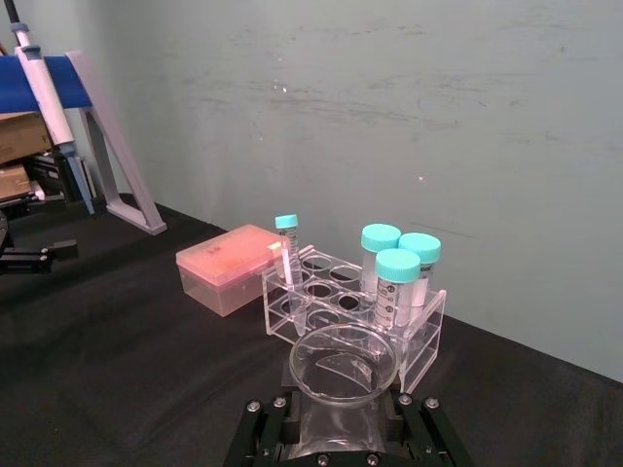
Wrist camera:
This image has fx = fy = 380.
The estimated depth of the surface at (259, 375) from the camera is 35.5 cm.
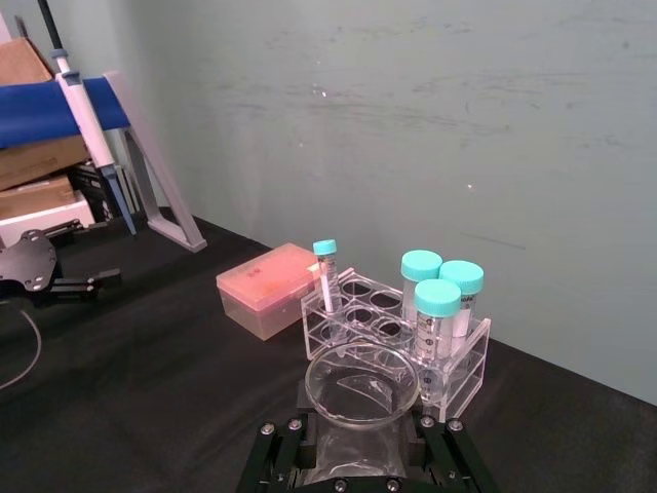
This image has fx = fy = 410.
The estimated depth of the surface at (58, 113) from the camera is 51.1 cm.
